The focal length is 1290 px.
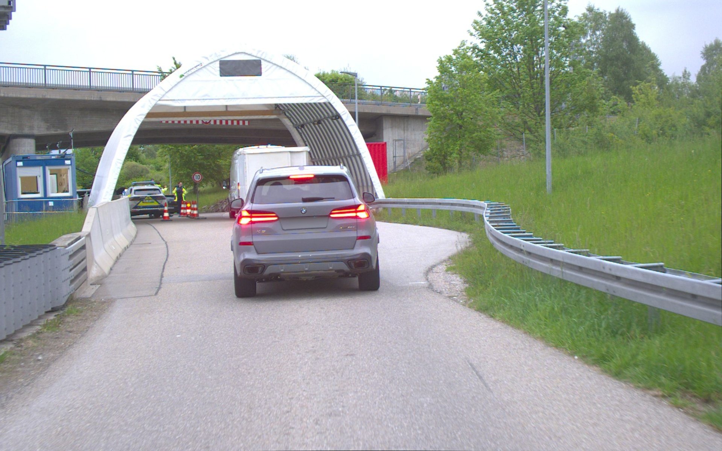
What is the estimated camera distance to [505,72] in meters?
65.1

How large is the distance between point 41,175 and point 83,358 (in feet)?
130

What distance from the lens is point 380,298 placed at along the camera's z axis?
16.9 m

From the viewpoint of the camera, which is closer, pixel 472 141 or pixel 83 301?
pixel 83 301

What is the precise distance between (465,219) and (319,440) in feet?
85.9

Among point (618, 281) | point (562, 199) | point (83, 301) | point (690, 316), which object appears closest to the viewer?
point (690, 316)

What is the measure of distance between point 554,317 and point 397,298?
4797mm

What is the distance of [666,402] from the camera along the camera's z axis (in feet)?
28.8

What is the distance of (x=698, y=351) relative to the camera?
992cm

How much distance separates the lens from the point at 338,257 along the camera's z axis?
16.4 m

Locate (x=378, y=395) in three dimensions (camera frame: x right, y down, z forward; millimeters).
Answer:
(148, 1283, 9520)

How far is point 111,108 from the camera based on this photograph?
6762 centimetres

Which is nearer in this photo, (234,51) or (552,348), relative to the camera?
(552,348)

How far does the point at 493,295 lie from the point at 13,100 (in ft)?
165

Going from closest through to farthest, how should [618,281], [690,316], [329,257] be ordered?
[690,316] → [618,281] → [329,257]

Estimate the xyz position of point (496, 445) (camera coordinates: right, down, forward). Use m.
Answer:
(0.81, 1.31, 7.55)

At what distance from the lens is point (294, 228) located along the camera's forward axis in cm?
1633

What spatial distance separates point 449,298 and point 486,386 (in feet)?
22.8

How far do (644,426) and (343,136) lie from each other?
46.6 metres

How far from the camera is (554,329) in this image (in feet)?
39.9

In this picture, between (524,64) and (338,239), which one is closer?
(338,239)

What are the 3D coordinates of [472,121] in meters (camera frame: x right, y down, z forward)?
(5.34, -4.63, 60.32)

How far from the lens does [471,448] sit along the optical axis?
7.55 meters
